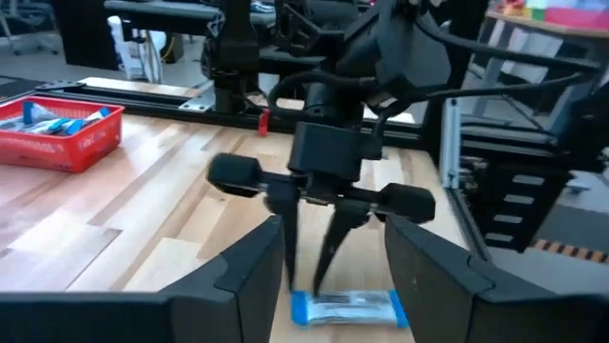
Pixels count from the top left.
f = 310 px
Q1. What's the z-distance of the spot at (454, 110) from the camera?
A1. 460 millimetres

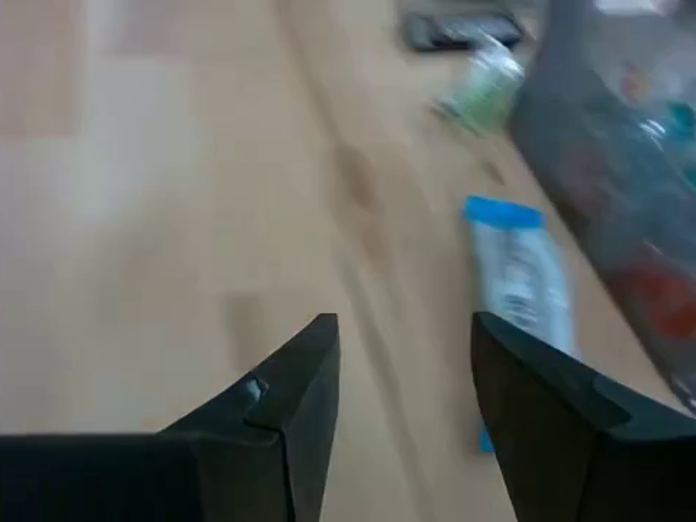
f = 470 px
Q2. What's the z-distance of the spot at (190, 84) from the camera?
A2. 214 millimetres

